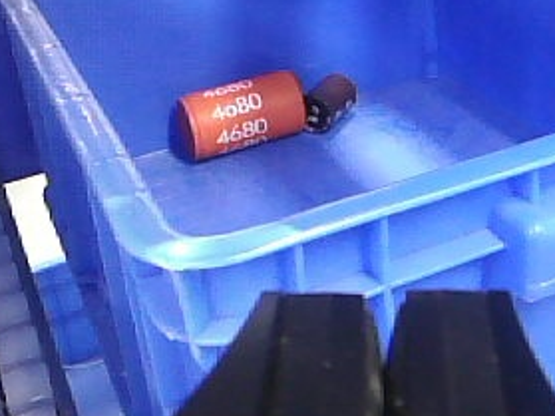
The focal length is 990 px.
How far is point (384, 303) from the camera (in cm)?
29.4
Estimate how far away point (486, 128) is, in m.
0.661
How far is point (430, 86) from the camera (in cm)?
72.4
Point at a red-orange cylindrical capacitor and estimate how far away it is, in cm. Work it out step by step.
Location: (255, 110)
Edges: (176, 132), (303, 97)
Apparent size = √((303 − 176)² + (132 − 97)²) = 132 px
True size ≈ 8.6 cm
Depth = focal length × true size ÷ apparent size = 990 × 8.6 ÷ 132 = 64.5 cm
